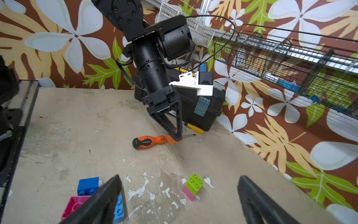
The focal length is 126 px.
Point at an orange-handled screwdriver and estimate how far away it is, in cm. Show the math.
Position in the image: (148, 141)
Edges: (132, 145), (166, 137)
Size in pixels = √((166 − 132)² + (145 − 137)²) = 35 px
True size ≈ 11.1 cm
Depth = focal length × true size / size in pixels = 126 × 11.1 / 35 = 40.0 cm
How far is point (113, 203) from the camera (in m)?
0.086
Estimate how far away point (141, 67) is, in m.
0.251
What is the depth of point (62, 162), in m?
0.282
